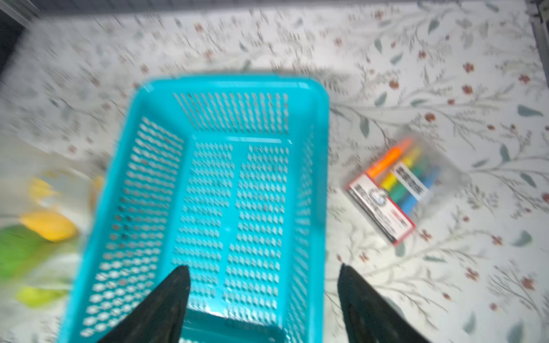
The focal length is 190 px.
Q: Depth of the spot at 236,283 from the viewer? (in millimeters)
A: About 281 mm.
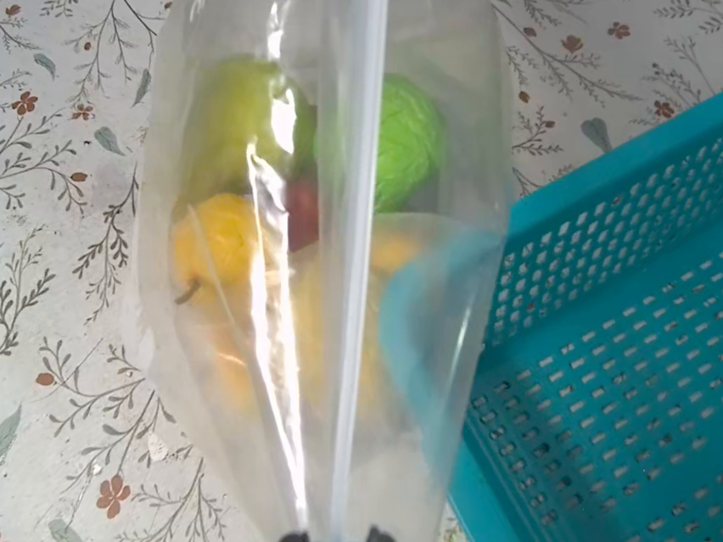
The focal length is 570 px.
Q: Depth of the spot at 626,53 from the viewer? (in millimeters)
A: About 434 mm.
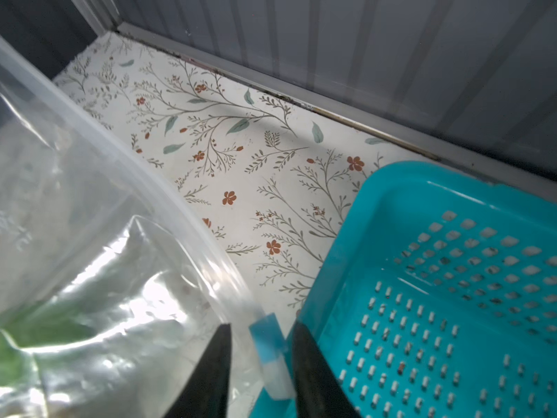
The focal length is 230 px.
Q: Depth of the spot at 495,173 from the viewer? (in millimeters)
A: About 255 mm.
